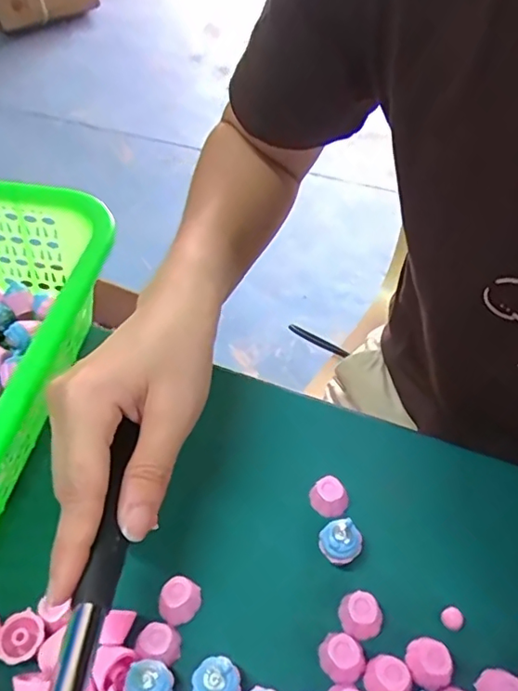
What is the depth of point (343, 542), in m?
0.271
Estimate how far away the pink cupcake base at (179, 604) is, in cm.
26.5
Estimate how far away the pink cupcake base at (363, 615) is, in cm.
26.3
